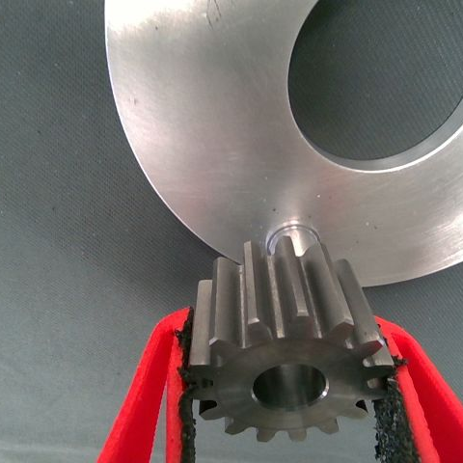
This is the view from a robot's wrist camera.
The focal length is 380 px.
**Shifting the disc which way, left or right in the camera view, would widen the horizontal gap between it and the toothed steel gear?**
left

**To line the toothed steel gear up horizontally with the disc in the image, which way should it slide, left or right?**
left

